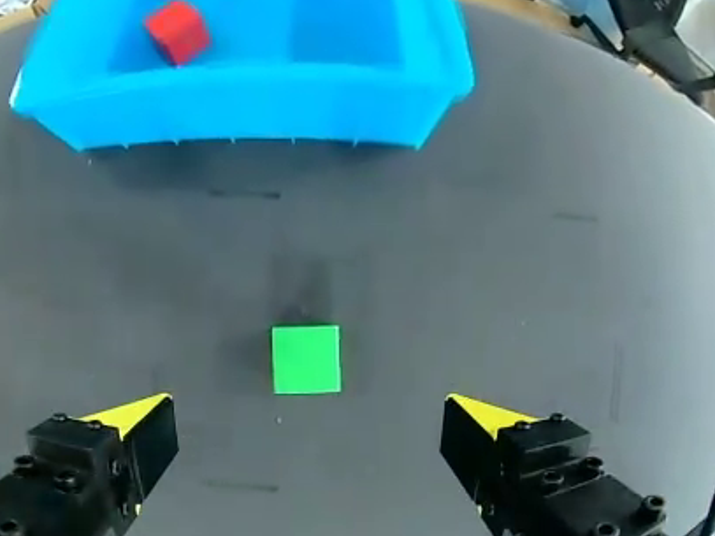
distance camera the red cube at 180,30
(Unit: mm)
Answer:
The red cube at 180,30 sits about 166 mm away.
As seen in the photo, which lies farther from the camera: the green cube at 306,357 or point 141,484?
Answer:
The green cube at 306,357 is the more distant one.
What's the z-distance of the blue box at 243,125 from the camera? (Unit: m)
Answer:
Depth: 0.174 m.
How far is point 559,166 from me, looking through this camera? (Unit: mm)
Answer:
Approximately 218 mm.
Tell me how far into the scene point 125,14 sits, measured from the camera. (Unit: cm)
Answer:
About 19.0 cm from the camera.
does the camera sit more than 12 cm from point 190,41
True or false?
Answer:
true
